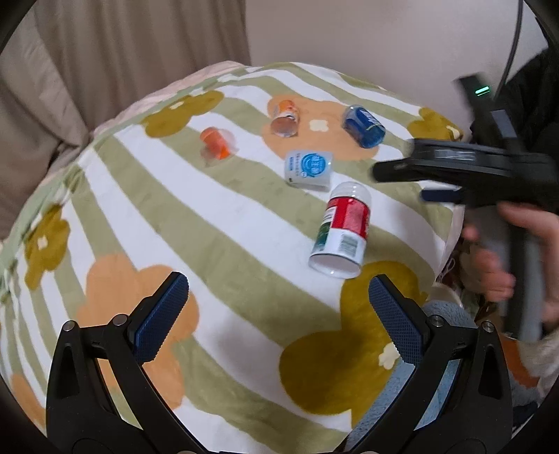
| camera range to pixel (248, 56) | 924 millimetres |
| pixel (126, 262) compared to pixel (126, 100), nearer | pixel (126, 262) |
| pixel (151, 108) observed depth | 579 millimetres |
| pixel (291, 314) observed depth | 232 millimetres |
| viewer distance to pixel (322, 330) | 221 millimetres |
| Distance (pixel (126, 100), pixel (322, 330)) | 1060 millimetres |
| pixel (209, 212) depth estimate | 330 millimetres |
